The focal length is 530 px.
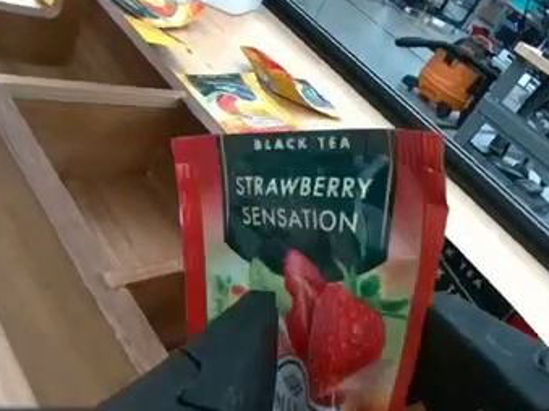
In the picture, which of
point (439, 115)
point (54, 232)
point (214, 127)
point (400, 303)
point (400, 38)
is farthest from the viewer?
point (400, 38)

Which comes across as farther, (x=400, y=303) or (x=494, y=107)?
(x=494, y=107)

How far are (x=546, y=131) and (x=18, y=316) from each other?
3179mm

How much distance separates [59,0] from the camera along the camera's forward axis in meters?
0.21

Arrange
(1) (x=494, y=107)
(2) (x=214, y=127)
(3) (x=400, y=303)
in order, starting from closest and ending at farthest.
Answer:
(3) (x=400, y=303) → (2) (x=214, y=127) → (1) (x=494, y=107)

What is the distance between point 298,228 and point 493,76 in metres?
3.85

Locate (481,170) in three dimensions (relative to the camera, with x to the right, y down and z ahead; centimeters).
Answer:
(16.7, -2.8, 41.4)

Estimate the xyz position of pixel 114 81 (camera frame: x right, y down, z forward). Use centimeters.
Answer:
(-6.7, -5.2, 22.1)

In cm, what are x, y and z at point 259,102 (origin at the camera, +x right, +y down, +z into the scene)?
(-0.9, -6.6, 33.9)

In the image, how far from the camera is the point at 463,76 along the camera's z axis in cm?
361.8

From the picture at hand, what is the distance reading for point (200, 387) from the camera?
0.06m

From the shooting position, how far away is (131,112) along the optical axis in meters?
0.18

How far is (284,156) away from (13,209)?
0.08 meters

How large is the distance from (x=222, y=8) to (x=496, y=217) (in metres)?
0.29

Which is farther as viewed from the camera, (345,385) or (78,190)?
(78,190)

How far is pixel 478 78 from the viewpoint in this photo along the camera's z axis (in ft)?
11.79

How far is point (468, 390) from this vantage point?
0.253 feet

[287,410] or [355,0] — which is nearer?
[287,410]

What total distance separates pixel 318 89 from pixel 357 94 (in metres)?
0.06

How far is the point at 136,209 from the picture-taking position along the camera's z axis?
0.668ft

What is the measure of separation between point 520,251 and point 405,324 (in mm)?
329

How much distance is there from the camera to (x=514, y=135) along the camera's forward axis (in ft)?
8.48

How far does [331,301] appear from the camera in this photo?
0.09m
